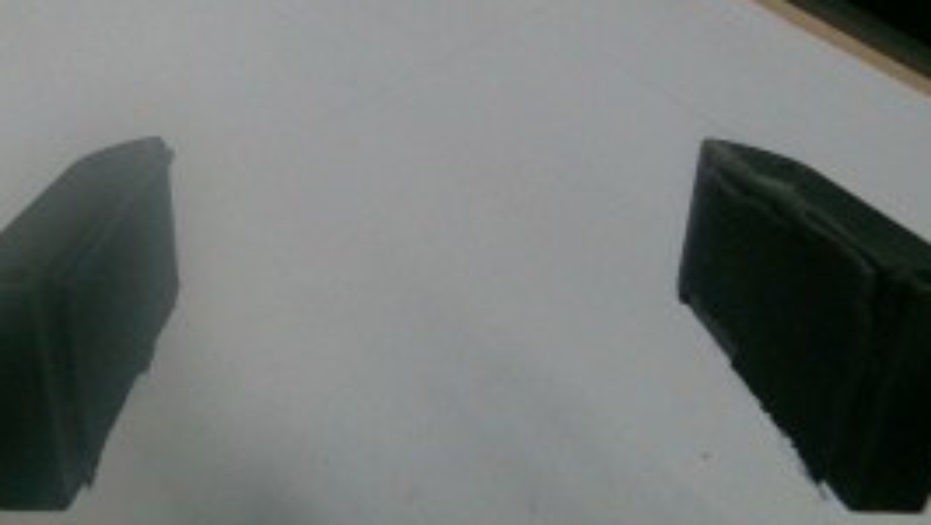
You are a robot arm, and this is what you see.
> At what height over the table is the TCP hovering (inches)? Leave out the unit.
2.2
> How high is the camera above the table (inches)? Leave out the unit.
5.0
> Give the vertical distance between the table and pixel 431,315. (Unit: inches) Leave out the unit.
0.0
